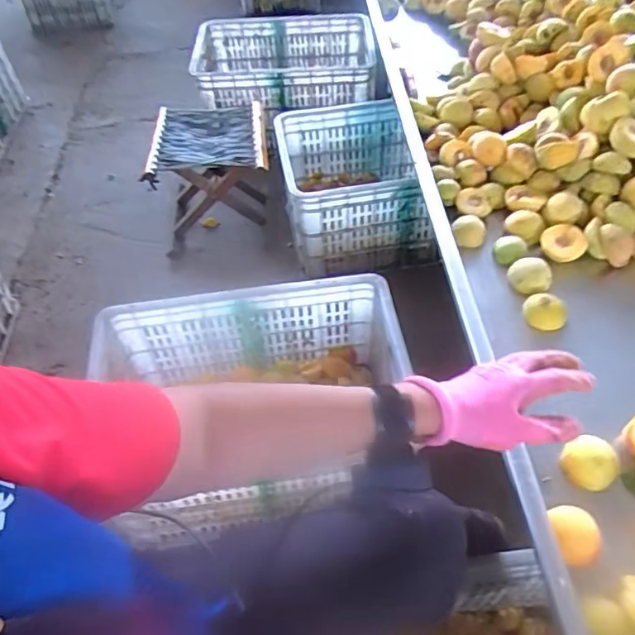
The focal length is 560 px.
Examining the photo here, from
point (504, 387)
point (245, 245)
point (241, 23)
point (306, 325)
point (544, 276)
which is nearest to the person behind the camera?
point (504, 387)

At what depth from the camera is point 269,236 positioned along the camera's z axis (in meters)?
1.59

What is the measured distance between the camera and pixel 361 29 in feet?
5.90

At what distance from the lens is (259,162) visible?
1.33 meters

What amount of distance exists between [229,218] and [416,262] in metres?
0.56

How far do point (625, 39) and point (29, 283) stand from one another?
4.746 ft

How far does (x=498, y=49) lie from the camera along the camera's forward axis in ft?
3.65

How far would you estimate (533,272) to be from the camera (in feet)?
2.72

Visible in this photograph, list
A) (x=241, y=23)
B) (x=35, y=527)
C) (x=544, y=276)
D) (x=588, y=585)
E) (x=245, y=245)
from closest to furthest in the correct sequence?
(x=35, y=527) → (x=588, y=585) → (x=544, y=276) → (x=245, y=245) → (x=241, y=23)

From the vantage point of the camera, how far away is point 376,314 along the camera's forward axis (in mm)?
1037

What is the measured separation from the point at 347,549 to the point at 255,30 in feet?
5.88

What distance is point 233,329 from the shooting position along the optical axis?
1106 mm

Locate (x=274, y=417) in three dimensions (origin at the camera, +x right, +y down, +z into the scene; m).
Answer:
(-0.038, 0.087, 0.482)

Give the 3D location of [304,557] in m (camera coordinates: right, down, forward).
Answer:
(-0.013, 0.237, 0.548)

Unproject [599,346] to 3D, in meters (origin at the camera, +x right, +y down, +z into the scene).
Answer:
(0.392, 0.041, 0.771)

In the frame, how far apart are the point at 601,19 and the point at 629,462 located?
925 mm

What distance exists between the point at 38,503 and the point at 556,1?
1.44 metres

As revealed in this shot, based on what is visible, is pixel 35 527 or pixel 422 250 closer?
pixel 35 527

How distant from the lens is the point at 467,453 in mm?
1165

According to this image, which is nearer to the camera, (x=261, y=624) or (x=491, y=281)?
(x=261, y=624)

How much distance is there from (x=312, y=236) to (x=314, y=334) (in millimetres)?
278

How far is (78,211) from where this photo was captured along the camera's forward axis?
5.476ft

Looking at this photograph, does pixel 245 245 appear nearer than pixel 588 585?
No
